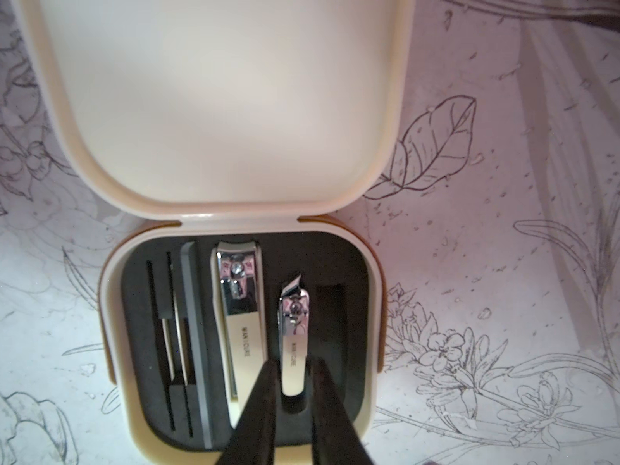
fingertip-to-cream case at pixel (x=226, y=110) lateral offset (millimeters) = 22 left
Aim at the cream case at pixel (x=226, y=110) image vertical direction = up
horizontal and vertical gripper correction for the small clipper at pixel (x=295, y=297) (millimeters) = 0 right; 17 up
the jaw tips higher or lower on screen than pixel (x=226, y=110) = lower
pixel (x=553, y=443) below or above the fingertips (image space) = below
